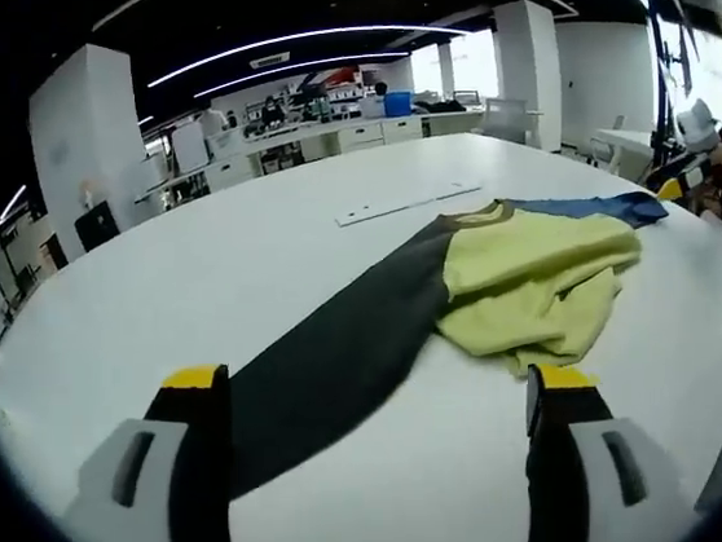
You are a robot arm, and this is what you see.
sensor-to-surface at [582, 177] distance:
0.47 m
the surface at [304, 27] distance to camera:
3.26 m
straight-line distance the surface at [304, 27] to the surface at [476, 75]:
3.37 m
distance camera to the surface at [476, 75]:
3.95 m
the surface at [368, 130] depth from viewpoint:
2.12 m
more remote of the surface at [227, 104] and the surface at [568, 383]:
The surface at [227, 104]
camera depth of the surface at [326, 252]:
0.37 m
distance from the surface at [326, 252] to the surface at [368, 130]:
2.11 m
